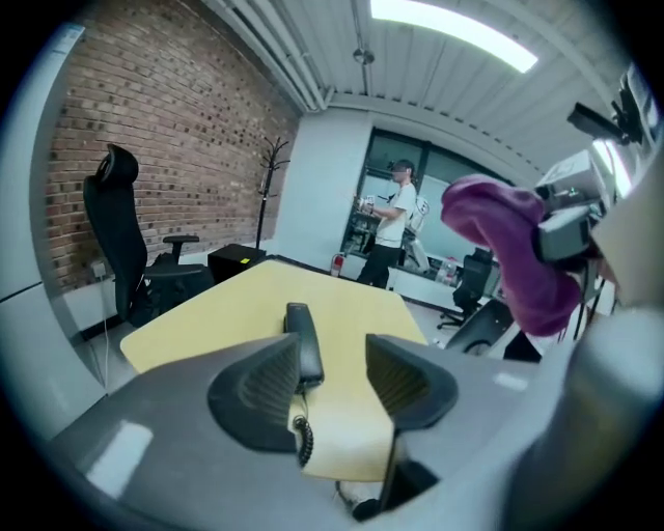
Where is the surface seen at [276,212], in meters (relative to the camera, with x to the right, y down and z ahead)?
(-0.905, -0.768, 2.337)

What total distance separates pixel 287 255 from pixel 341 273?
956 mm

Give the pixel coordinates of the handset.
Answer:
[302, 341]

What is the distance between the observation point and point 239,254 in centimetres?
117.5

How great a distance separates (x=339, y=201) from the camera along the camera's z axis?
2219mm

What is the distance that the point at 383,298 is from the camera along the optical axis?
1.829ft

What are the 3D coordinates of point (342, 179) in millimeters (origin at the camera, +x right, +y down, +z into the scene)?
(130, -1172, 2126)

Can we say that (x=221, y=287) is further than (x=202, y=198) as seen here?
No

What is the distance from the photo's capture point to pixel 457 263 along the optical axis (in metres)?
2.088

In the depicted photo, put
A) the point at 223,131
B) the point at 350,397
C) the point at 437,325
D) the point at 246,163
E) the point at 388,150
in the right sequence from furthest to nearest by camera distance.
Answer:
1. the point at 388,150
2. the point at 437,325
3. the point at 246,163
4. the point at 223,131
5. the point at 350,397

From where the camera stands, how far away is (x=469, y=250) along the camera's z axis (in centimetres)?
217.5

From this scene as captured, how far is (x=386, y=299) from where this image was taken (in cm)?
55.3

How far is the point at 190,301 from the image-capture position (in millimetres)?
263

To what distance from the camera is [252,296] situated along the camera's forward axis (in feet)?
1.207

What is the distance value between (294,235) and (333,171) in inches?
45.76

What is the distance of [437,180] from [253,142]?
257.3cm

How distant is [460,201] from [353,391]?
0.269 metres

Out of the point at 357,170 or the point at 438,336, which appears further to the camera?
the point at 357,170
